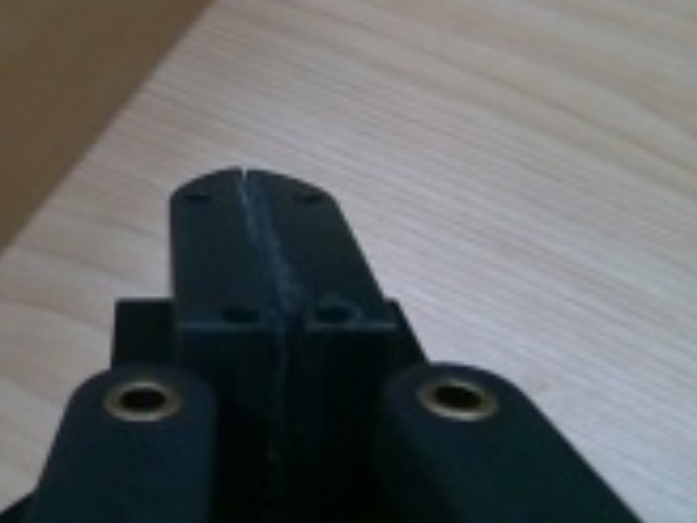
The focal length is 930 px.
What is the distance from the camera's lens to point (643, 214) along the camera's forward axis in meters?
0.229

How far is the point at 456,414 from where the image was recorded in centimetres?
7.2

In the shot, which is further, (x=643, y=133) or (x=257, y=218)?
(x=643, y=133)

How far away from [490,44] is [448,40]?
11 mm

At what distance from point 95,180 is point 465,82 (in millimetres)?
99

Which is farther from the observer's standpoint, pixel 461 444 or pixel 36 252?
pixel 36 252

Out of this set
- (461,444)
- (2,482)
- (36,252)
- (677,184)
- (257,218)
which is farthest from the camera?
(677,184)

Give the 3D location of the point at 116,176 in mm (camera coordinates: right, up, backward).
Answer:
(-57, 21, -223)

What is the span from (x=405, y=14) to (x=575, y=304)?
9.5 cm

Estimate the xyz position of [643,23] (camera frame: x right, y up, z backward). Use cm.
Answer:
(7.8, 6.5, -26.3)

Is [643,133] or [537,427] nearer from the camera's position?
[537,427]

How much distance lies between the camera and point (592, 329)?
0.213 metres

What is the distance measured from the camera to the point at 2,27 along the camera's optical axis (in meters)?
0.172

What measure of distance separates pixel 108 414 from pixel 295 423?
18 millimetres

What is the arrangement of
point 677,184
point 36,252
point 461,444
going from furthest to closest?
point 677,184
point 36,252
point 461,444

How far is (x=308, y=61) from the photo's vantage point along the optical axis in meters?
0.247

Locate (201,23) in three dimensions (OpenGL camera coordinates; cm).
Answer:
(-4.1, 6.7, -25.3)

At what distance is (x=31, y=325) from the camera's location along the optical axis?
200mm

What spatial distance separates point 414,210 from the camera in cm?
22.5

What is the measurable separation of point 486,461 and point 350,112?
0.592 feet

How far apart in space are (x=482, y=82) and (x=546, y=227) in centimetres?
4.6

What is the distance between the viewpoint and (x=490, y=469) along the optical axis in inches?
2.59

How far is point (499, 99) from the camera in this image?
24.5 centimetres
